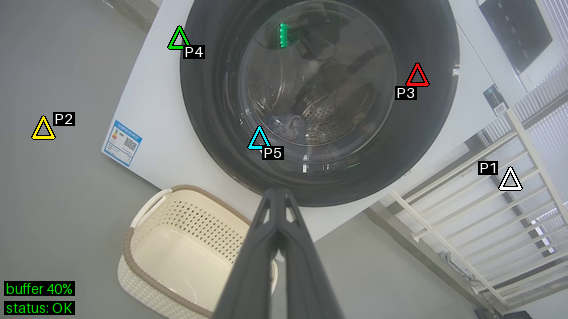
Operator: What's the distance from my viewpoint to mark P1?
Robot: about 123.4 centimeters
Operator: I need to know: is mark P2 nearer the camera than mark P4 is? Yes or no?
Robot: no
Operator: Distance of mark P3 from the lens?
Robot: about 34.3 centimeters
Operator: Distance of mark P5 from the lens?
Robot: about 44.2 centimeters
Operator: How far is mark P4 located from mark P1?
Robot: about 179.4 centimeters
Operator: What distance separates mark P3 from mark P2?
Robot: about 76.8 centimeters
